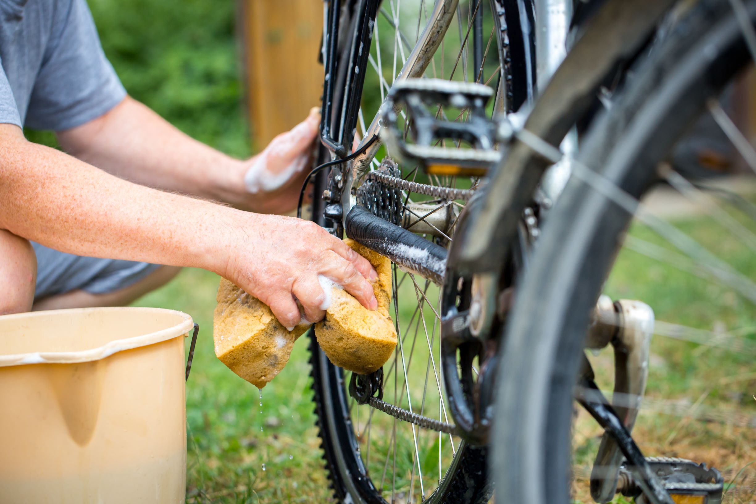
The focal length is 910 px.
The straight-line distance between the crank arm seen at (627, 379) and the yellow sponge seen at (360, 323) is 10 inches.
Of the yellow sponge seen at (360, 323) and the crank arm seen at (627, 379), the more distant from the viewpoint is the yellow sponge.
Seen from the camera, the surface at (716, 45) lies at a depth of 22 inches.
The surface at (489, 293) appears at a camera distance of 27 inches.
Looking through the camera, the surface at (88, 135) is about 51 inches away.
